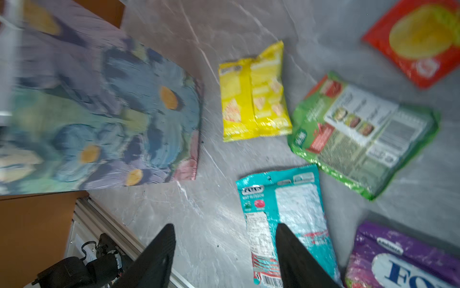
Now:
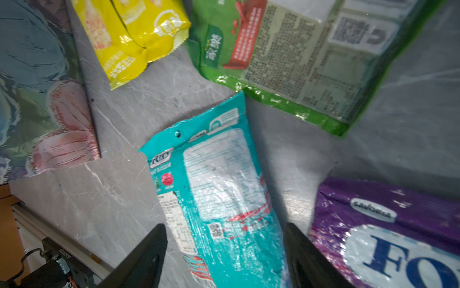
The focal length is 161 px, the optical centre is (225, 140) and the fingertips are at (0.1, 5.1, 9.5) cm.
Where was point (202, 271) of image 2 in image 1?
[274, 270]
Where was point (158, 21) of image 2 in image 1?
[275, 120]
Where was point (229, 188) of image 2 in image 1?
[306, 216]
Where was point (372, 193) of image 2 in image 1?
[389, 236]
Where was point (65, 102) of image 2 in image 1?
[194, 142]
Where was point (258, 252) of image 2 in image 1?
[321, 258]
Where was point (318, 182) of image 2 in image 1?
[356, 225]
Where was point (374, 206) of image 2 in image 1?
[390, 244]
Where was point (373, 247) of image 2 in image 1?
[390, 267]
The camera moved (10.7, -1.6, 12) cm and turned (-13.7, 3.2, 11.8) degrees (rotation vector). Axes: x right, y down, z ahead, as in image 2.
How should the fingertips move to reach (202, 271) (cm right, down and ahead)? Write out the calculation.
Match in image 1: (274, 270)
Lens distortion: small
Without the rotation = (274, 270) rotated by (13.7, -3.2, -11.8) degrees = (277, 205)
Parallax in x = 277 - 202 = 75 px
Pixels from centre = 277 - 225 = 52 px
Depth = (focal length * move right - pixels from centre * move ahead) / parallax = (161 * 10.7 - 52 * 12) / 75 = (1722.7 - 624) / 75 = 1098.7 / 75 = 14.6 cm
Right of the camera ≈ -2.0 cm
Down from the camera ≈ 11.0 cm
From the fingertips = (right, down, depth) - fingertips = (-2.0, 11.0, 14.6) - (0.1, 5.1, 9.5) = (-2.1, 5.9, 5.1) cm
Between the fingers? no
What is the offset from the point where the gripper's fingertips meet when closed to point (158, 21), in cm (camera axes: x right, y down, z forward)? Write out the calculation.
Match in image 1: (275, 120)
Lens distortion: small
Without the rotation = (275, 120) rotated by (13.7, -3.2, -11.8) degrees = (259, 70)
Parallax in x = 259 - 158 = 101 px
Pixels from centre = 259 - 225 = 34 px
Depth = (focal length * move right - pixels from centre * move ahead) / parallax = (161 * 10.7 - 34 * 12) / 101 = (1722.7 - 408) / 101 = 1314.7 / 101 = 13.0 cm
Right of the camera ≈ -5.4 cm
Down from the camera ≈ -9.0 cm
From the fingertips = (right, down, depth) - fingertips = (-5.4, -9.0, 13.0) - (0.1, 5.1, 9.5) = (-5.5, -14.1, 3.5) cm
Between the fingers? no
